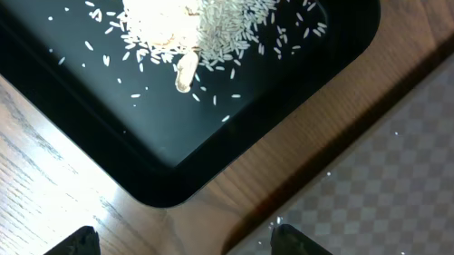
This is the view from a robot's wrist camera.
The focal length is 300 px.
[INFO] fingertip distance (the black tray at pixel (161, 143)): 0.131 m
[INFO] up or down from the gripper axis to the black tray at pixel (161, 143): down
